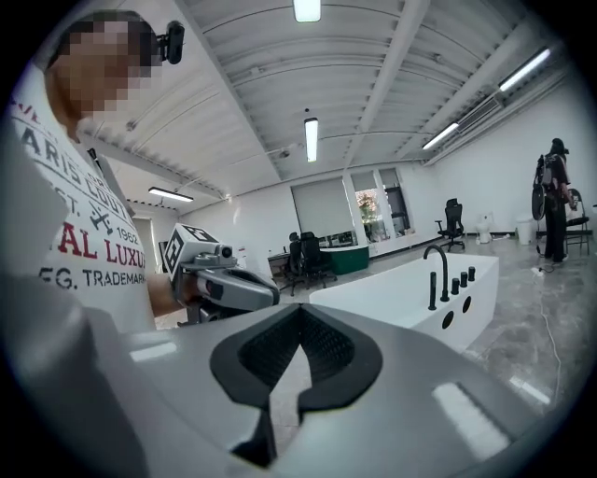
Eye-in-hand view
> how far between the tub at column 397, row 301 and the surface at column 350, row 201
Round it.
3.3 meters
